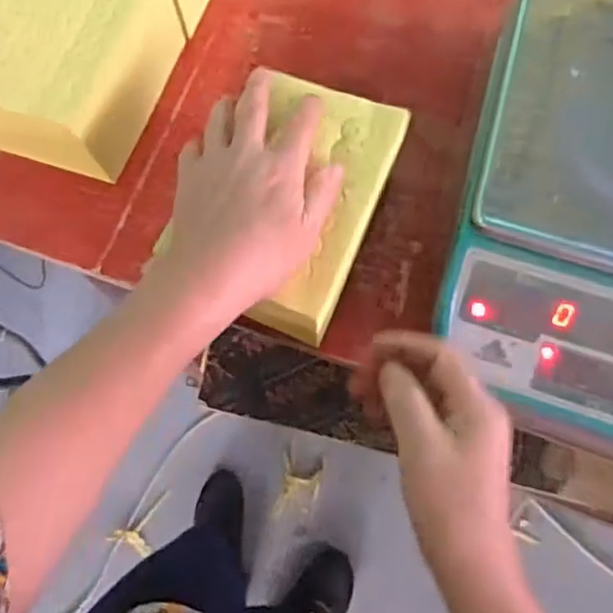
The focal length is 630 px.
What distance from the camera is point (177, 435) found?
50.68 inches

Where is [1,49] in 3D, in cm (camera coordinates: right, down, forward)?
(-23.4, -19.6, 43.9)

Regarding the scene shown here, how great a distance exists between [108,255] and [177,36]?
0.684 feet

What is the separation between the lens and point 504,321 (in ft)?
1.455

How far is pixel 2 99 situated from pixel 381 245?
316 millimetres

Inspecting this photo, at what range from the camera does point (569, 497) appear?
102.3 centimetres

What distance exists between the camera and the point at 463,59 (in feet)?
1.795

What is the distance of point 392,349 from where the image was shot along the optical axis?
408 millimetres

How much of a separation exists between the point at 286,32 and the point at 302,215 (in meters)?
0.280

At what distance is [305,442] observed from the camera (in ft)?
4.319

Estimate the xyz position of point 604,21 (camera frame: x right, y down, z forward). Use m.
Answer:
(0.219, -0.211, 0.451)

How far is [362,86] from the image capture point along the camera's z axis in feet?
1.798

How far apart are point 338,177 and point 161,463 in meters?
1.005

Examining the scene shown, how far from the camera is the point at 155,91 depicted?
53.4 cm

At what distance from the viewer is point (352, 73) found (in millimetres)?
551

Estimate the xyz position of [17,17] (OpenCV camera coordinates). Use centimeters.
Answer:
(-22.7, -22.6, 44.6)

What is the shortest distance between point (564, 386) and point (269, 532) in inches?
37.09
